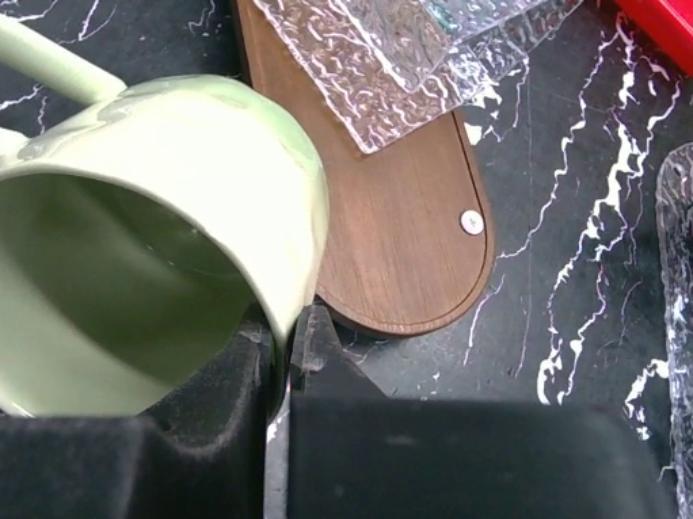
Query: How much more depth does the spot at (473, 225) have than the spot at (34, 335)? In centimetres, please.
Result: 11
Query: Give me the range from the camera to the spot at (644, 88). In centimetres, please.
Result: 39
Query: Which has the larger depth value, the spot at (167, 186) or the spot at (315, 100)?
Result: spot at (315, 100)
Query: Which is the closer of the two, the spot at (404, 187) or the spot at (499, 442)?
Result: spot at (499, 442)
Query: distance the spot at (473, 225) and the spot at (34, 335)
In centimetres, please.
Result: 18
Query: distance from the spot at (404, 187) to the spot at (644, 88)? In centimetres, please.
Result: 23
